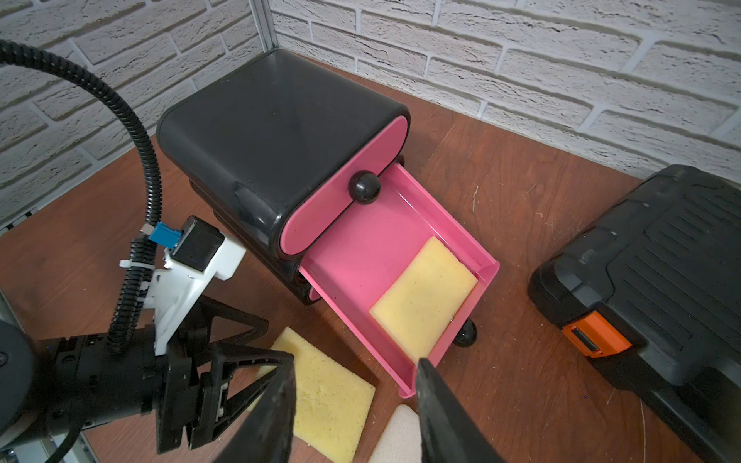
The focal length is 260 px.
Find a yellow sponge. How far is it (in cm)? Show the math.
Pixel: (427, 293)
Opposite edges: (393, 339), (458, 261)
Span in pixels = sqrt((458 - 393)^2 + (339 - 261)^2) = 102 px
Actual span ≈ 11.5 cm
Distance from the camera = focal length * actual span / span in pixels = 260 * 11.5 / 102 = 29.3 cm
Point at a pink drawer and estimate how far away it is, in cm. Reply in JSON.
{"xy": [368, 248], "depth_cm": 31.2}
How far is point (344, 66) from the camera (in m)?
0.628
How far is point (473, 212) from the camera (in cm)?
40.9
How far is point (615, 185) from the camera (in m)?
0.430
